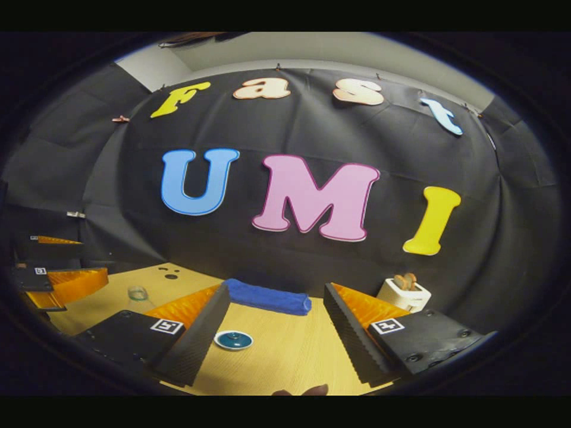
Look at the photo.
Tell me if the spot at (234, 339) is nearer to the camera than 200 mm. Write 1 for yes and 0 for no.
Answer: 0
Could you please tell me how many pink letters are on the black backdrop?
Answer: There is one pink letter on the backdrop.
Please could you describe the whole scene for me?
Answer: A light wooden table holds a folded blue cloth, a small blue dish with a pale rim, and a white toaster-like object with brown items in its top. Behind the table hangs a black cloth with large colourful letters on it. Black and orange gripper jaws with square markers reach in from the sides of the view.
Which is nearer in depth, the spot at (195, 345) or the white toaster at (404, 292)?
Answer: spot at (195, 345)
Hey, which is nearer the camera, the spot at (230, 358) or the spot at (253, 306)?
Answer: spot at (230, 358)
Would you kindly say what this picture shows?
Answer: It shows a fisheye view of a gripper's black and orange jaws over a wooden table, with colourful letters on a black backdrop behind it.
